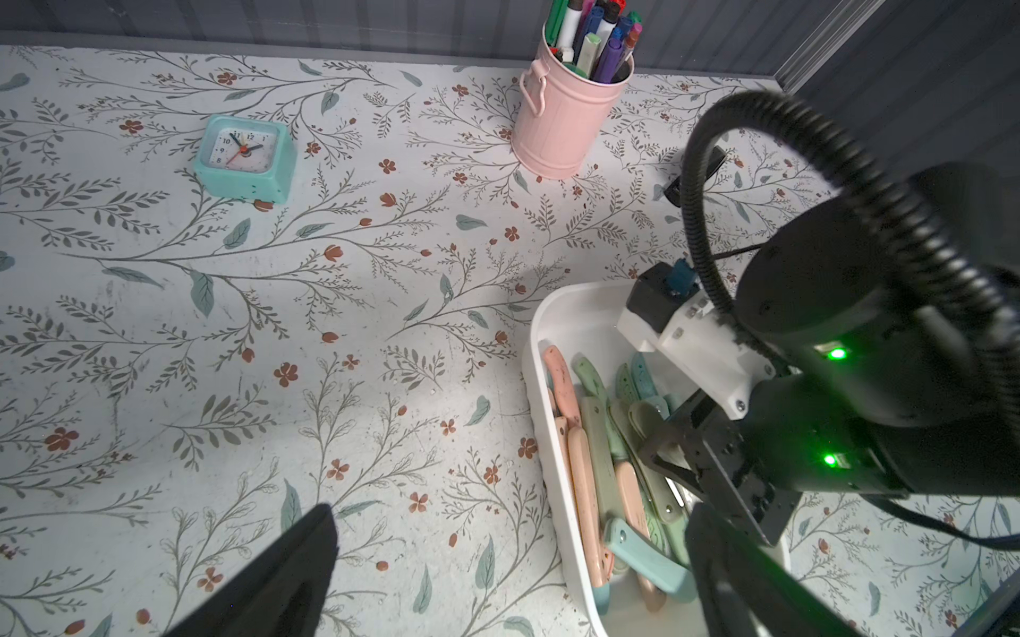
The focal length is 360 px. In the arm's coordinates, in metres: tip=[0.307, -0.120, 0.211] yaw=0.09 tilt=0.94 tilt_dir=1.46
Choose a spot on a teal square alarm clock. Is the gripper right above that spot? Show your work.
Teal square alarm clock: pixel (245, 156)
Going straight down, the gripper lands at: (441, 507)
Offset right in the picture ≈ -0.186 m
Offset up in the picture ≈ 0.248 m
Picture right, in the arm's axes = (cos(yaw), sin(yaw)) = (cos(0.09), sin(0.09)) = (0.996, 0.090)
Picture up, in the arm's axes = (-sin(yaw), cos(yaw)) = (-0.090, 0.996)
Move = offset right × picture right + offset up × picture up = -0.186 × (0.996, 0.090) + 0.248 × (-0.090, 0.996) = (-0.208, 0.230) m
New position = tip + move = (0.307, -0.120) + (-0.208, 0.230) = (0.099, 0.110) m
Length of the move = √((-0.208)² + 0.230²) = 0.310 m
Lined up (within 0.02 m)? 0.310 ≥ 0.02, so no
